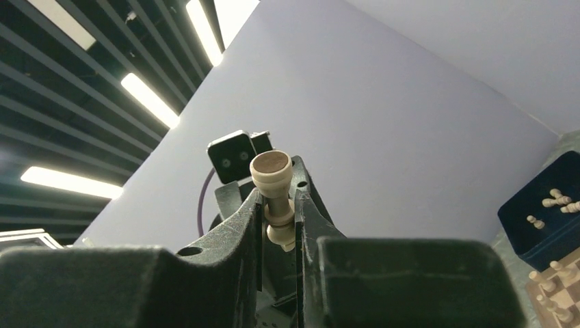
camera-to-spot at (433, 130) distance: 77.5 centimeters
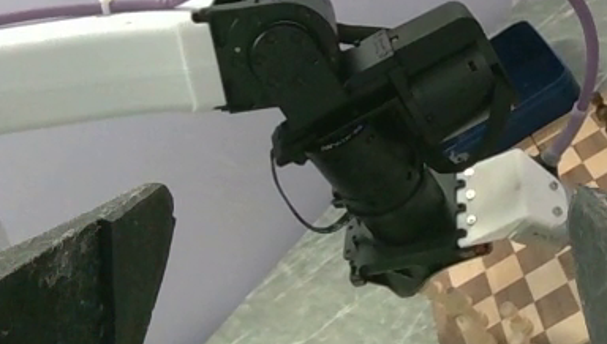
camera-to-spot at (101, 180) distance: 81.3 centimeters
